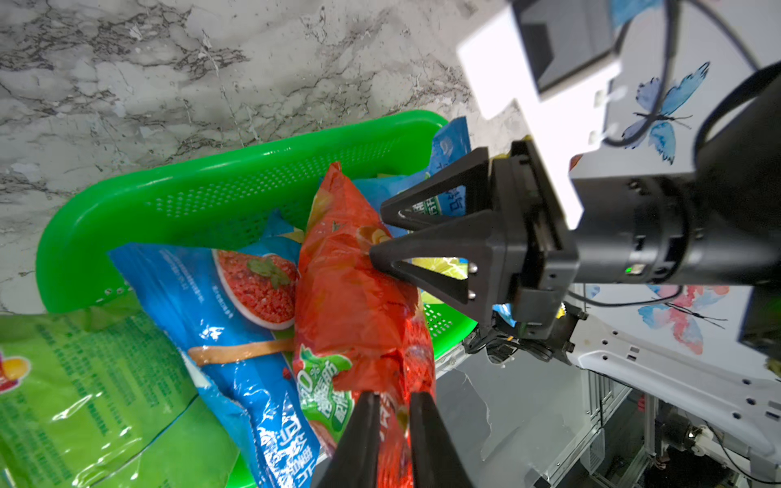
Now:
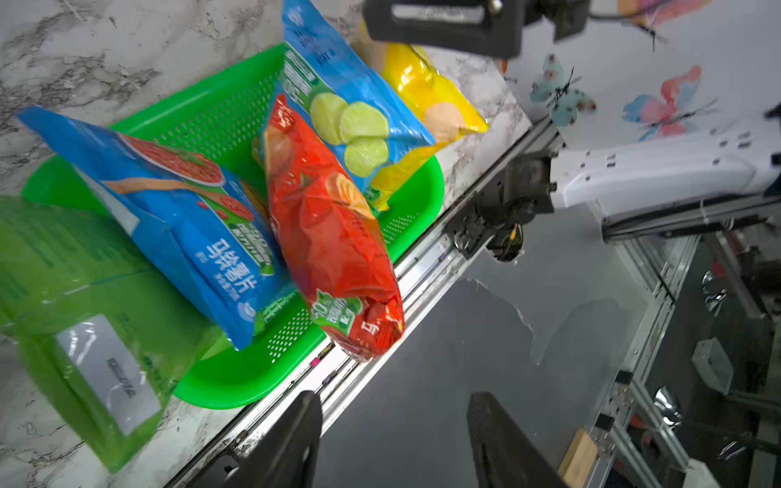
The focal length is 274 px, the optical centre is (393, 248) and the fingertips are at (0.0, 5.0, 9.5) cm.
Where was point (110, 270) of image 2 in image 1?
[164, 416]
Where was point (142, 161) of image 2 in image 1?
[238, 317]
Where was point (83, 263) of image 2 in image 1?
[139, 416]
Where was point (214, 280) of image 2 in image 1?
[278, 477]
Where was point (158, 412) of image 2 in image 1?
out of view
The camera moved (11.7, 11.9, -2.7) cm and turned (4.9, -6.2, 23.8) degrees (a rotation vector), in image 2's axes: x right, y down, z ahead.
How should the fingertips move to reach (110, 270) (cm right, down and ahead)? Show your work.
Match in image 1: (164, 416)
Lens distortion: small
With the camera's turn undone = (164, 416) rotated by (-4.9, 6.2, -23.8) degrees = (285, 511)
Shift in y = 511 - 270 = 241 px
Pixels from centre = 511 - 248 = 263 px
Depth = (focal length × move down - pixels from centre × move ahead) / shift = (274 × 11.9 - 263 × (-2.7)) / 241 = (3260.6 - (-710.1)) / 241 = 3970.7 / 241 = 16.5 cm
Right of the camera ≈ -17.2 cm
Down from the camera ≈ 1.2 cm
Offset = (right, down, depth) - fingertips = (-17.2, 1.2, 16.5) - (0.0, 5.0, 9.5) = (-17.2, -3.8, 7.0) cm
If I closed now, would that point be between the fingertips? no
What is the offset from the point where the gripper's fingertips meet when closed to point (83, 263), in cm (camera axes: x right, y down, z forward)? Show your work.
Match in image 1: (139, 416)
Lens distortion: small
With the camera's turn undone = (139, 416) rotated by (-4.9, 6.2, -23.8) degrees = (263, 519)
Shift in y = 519 - 263 = 256 px
Pixels from centre = 519 - 248 = 271 px
Depth = (focal length × move down - pixels from centre × move ahead) / shift = (274 × 11.9 - 271 × (-2.7)) / 256 = (3260.6 - (-731.7)) / 256 = 3992.3 / 256 = 15.6 cm
Right of the camera ≈ -17.8 cm
Down from the camera ≈ 0.8 cm
Offset = (right, down, depth) - fingertips = (-17.8, 0.8, 15.6) - (0.0, 5.0, 9.5) = (-17.8, -4.2, 6.1) cm
If I closed now, would that point be between the fingertips? no
